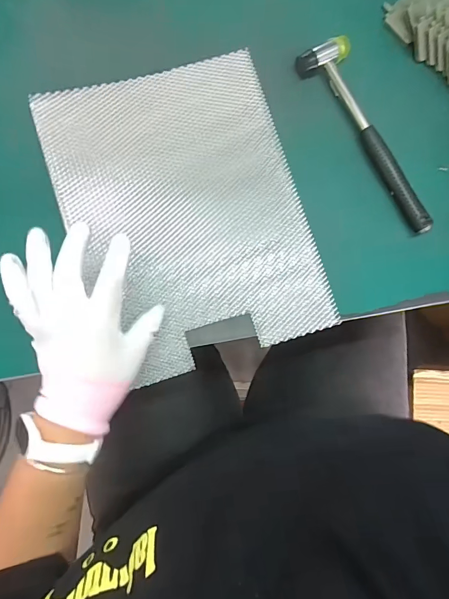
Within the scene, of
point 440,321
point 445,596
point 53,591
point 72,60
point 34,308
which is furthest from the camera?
point 440,321

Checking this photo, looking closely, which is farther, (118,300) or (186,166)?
(186,166)

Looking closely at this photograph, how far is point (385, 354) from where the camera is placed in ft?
1.883

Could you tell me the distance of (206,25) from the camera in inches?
21.14

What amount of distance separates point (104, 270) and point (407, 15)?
0.452m

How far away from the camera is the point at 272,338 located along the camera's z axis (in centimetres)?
41.8

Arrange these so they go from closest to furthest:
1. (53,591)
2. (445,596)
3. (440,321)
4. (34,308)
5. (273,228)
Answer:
1. (445,596)
2. (53,591)
3. (34,308)
4. (273,228)
5. (440,321)

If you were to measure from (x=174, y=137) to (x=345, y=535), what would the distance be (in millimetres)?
406

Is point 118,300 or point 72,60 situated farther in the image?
point 72,60

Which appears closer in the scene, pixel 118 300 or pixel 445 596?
pixel 445 596

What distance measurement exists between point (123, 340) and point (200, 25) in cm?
46.4

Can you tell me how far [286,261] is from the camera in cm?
42.8

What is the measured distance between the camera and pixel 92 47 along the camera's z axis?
0.507 metres

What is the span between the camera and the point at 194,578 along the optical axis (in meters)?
0.216

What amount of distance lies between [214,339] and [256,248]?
4.37 inches

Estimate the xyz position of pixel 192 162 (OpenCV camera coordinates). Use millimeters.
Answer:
(-36, -156, 435)

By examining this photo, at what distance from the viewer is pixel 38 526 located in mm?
329

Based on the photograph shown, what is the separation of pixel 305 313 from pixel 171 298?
0.148 meters

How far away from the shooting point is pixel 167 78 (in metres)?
0.436

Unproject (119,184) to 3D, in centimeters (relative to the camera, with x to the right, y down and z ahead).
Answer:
(-11.5, -12.7, 42.2)

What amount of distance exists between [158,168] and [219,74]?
13.0cm

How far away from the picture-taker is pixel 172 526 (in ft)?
0.830

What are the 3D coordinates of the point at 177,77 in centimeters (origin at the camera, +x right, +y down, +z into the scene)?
(-5.3, -25.3, 43.6)
